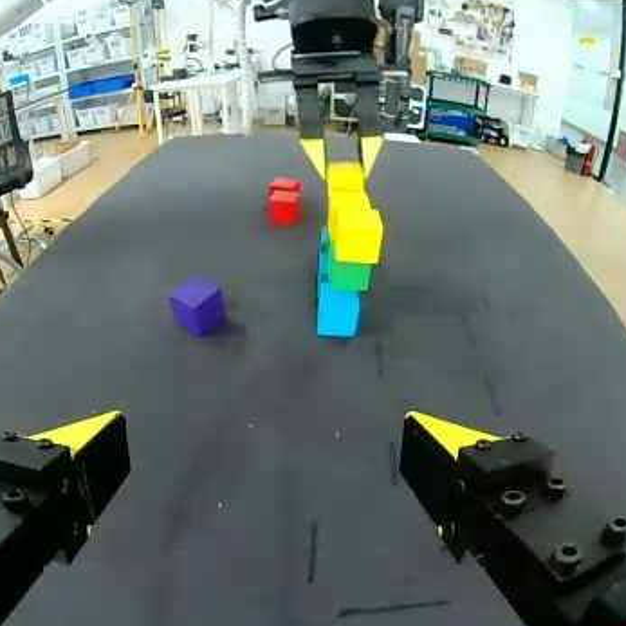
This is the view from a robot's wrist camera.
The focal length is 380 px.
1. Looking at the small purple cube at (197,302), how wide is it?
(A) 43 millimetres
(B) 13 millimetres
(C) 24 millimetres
A
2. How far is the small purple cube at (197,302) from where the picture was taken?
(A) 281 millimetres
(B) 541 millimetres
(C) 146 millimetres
A
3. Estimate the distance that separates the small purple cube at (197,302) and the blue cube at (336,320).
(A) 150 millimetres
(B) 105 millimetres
B
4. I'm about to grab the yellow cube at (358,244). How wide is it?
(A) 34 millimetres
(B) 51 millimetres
A
